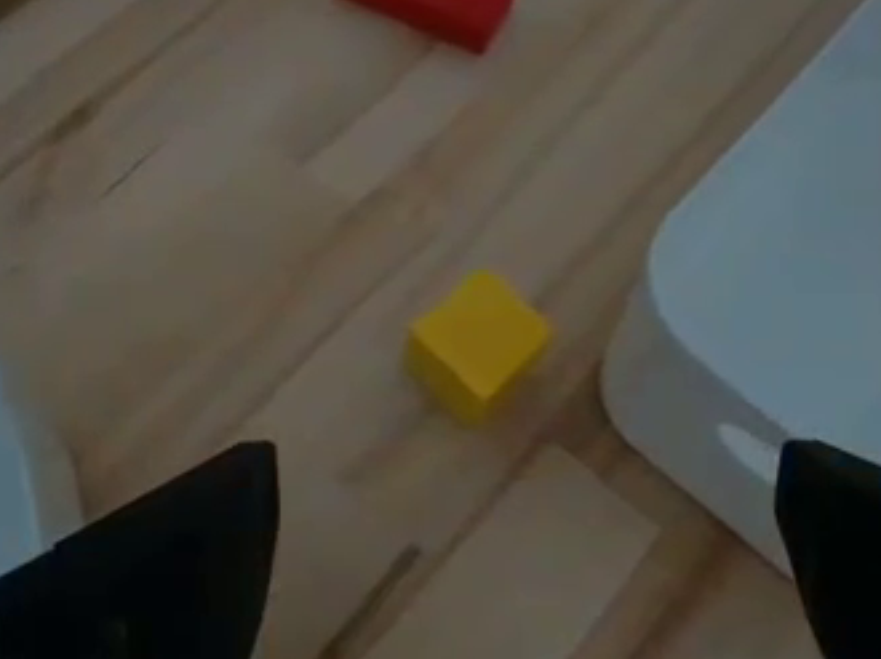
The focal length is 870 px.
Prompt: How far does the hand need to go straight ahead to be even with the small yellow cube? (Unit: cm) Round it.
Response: about 13 centimetres

